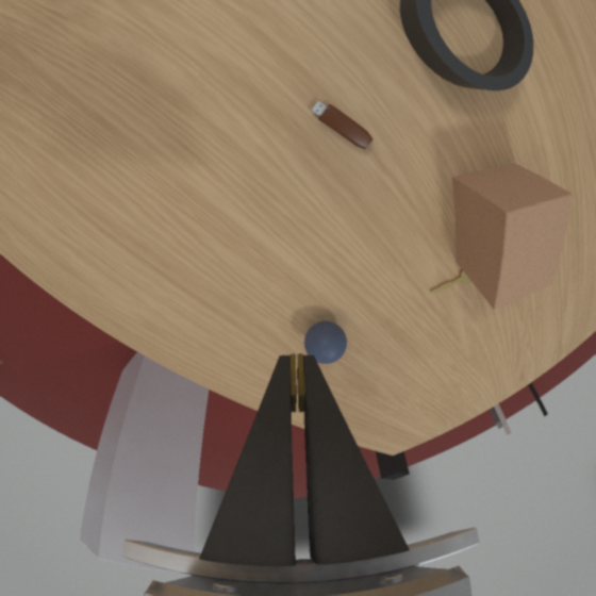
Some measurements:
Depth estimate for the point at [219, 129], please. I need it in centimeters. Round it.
Roughly 15 cm

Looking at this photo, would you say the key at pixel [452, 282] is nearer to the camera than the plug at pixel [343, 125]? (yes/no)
No

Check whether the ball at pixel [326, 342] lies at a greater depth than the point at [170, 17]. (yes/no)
Yes

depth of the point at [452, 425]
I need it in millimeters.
Roughly 508 mm

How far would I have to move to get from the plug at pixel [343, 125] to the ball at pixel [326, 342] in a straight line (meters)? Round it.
Roughly 0.17 m

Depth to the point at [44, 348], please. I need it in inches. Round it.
Roughly 56 in

